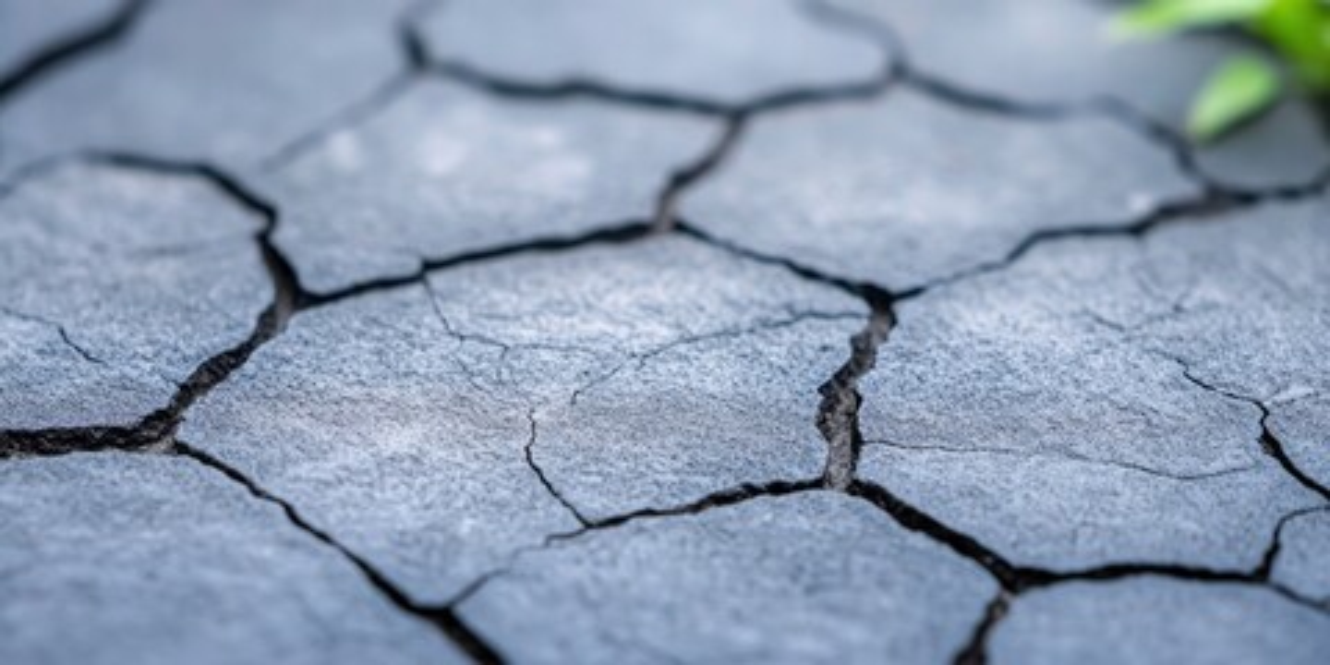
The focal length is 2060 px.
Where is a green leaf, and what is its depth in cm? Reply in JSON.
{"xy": [1234, 95], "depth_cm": 59.2}
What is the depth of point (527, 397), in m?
0.488
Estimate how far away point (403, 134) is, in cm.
58.9
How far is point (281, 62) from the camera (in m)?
0.625
